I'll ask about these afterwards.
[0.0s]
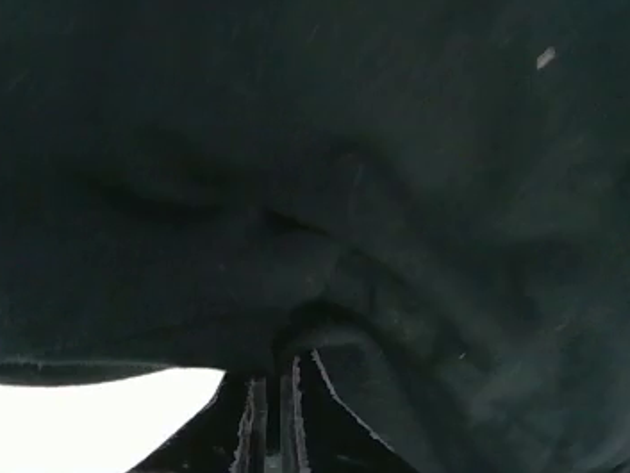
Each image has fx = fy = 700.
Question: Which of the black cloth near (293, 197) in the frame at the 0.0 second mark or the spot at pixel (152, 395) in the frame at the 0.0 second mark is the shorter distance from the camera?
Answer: black cloth near (293, 197) in the frame at the 0.0 second mark

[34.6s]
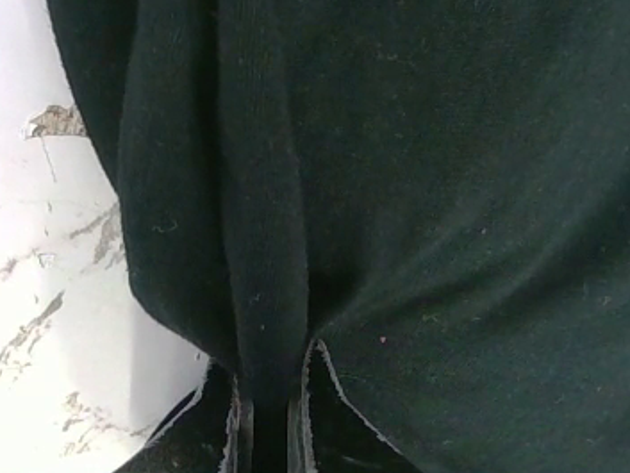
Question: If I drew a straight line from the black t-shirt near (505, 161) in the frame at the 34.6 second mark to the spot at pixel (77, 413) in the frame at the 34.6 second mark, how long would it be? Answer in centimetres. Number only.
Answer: 10.7

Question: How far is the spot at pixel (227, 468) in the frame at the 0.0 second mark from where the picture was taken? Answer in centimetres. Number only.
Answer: 8.0

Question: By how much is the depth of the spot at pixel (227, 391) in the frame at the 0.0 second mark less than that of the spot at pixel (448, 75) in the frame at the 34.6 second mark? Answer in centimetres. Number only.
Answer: 3.4

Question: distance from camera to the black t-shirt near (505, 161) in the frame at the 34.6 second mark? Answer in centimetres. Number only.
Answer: 15.3

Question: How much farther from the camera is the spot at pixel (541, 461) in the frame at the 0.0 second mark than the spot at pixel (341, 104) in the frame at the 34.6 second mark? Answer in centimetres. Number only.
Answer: 5.2

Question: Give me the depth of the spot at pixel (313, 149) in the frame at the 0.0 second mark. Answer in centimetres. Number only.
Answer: 12.8

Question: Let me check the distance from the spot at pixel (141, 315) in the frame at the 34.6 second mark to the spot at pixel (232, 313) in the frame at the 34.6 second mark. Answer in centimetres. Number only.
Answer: 2.5

